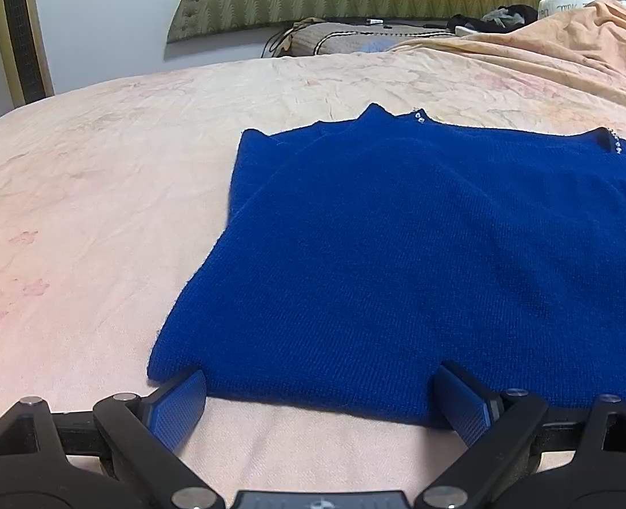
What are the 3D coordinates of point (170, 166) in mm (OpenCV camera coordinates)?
(-107, -67, 307)

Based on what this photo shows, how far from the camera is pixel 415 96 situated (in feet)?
1.379

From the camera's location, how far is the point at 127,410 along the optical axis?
88mm

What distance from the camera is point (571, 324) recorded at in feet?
0.508

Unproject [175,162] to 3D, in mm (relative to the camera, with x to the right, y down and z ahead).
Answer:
(-106, -71, 314)

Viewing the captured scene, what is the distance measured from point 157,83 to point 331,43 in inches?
22.13

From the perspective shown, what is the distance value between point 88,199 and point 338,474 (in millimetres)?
254

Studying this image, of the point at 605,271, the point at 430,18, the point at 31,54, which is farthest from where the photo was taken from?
the point at 430,18

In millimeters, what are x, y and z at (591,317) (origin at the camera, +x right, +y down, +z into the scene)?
(121, 26, 156)

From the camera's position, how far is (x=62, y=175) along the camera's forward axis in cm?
31.7

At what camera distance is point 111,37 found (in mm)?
1145

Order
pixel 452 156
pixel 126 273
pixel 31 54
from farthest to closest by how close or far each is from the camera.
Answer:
pixel 31 54 > pixel 452 156 > pixel 126 273

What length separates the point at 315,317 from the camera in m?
0.167

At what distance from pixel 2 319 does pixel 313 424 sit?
0.562ft

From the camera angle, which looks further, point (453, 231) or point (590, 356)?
point (453, 231)

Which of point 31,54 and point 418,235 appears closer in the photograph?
point 418,235

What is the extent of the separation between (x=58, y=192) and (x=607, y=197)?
1.285ft

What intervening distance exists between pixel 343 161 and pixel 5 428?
22.7cm

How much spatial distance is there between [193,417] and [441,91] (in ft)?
1.416

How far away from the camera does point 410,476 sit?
4.61 inches

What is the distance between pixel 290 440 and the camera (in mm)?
130

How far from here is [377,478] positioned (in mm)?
117

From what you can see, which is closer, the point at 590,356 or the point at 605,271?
the point at 590,356
